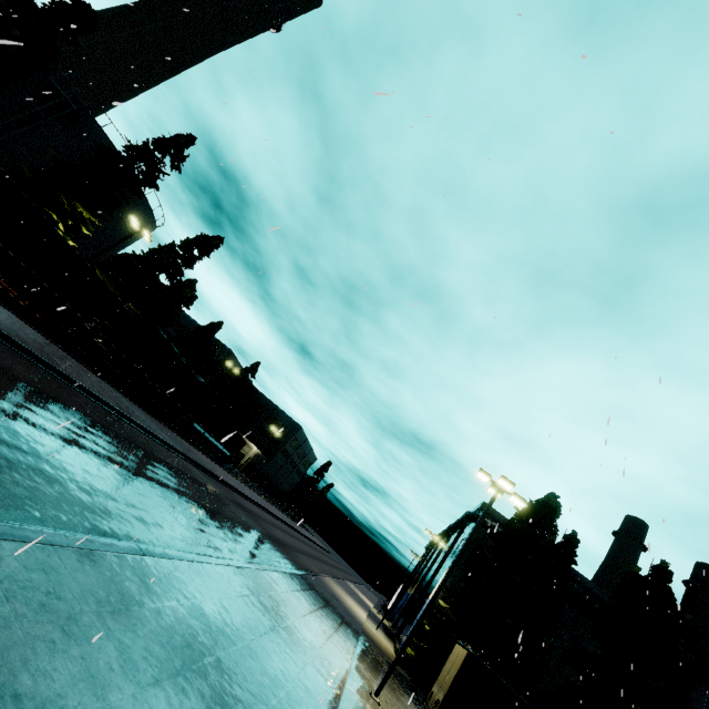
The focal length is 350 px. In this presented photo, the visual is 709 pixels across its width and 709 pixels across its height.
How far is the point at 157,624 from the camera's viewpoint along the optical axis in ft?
19.4

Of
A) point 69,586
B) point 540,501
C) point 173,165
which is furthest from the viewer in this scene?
point 173,165

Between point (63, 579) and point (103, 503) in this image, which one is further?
point (103, 503)

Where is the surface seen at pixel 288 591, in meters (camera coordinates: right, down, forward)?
(-2.98, 10.71, 16.05)

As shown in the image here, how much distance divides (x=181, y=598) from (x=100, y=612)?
263 centimetres

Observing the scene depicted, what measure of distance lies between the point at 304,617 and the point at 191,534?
5.93 meters

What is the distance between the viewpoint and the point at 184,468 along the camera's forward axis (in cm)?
2306

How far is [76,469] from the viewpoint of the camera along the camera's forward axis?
9297mm

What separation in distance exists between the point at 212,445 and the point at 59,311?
78.7ft

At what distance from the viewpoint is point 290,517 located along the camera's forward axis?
7538cm

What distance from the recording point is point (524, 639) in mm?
19016

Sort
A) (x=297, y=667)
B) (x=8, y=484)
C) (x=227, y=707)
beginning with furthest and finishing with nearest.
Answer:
(x=297, y=667)
(x=8, y=484)
(x=227, y=707)

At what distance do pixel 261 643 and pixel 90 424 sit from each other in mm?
10398

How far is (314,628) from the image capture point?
14.1 metres

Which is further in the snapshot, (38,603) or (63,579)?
(63,579)

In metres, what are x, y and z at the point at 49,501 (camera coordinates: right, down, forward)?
(-6.00, 2.88, 6.96)

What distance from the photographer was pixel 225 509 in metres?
22.6

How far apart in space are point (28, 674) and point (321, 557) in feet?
203

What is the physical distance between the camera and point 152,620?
5863 millimetres

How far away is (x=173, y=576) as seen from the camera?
7855mm

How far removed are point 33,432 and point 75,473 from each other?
59.1 inches

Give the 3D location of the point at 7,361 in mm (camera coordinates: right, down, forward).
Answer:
(-11772, 244, 12016)

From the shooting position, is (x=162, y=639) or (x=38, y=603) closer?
(x=38, y=603)
